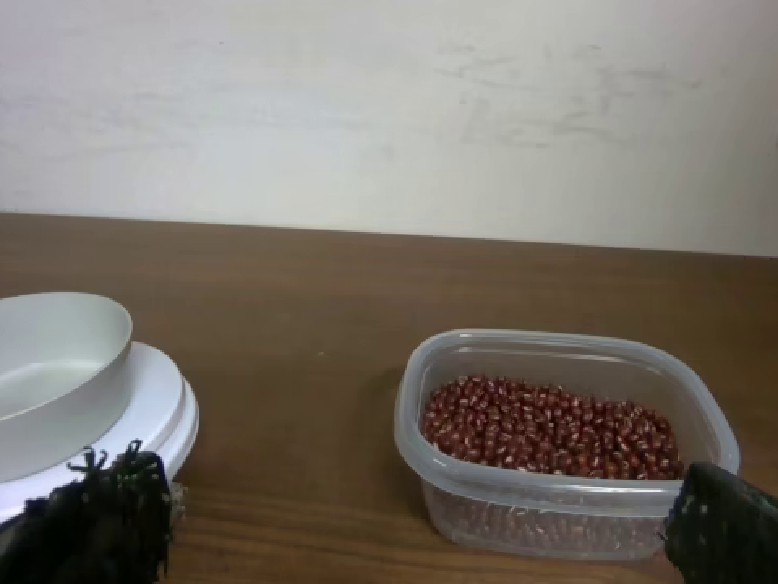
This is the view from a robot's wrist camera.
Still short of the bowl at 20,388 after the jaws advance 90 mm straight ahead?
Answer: Yes
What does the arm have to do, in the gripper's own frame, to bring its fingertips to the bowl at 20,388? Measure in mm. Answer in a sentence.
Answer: It's 241 mm to the left, 108 mm down and 181 mm forward in the gripper's frame.
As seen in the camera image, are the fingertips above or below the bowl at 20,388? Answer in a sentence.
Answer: In the camera image, the fingertips are below the bowl at 20,388.
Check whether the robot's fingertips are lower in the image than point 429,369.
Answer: Yes.
